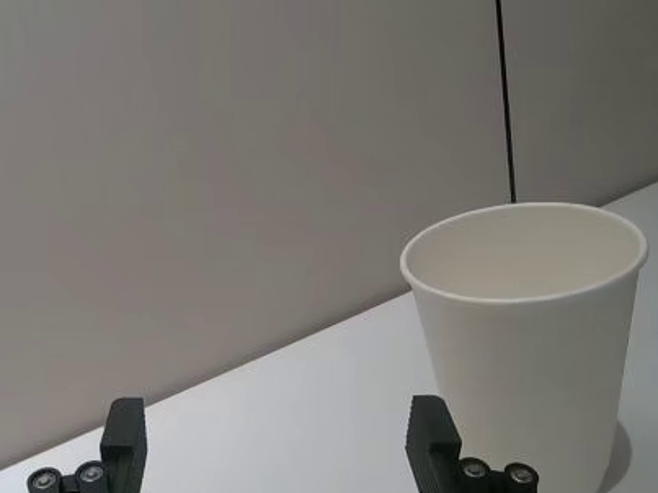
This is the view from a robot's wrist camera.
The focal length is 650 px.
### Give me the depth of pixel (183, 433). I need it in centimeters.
37.0 centimeters

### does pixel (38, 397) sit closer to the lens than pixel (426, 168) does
Yep

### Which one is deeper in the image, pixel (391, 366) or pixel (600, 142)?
Pixel (600, 142)

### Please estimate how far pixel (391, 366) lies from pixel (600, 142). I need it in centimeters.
27.6 centimeters

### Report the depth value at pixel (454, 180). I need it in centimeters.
48.3 centimeters

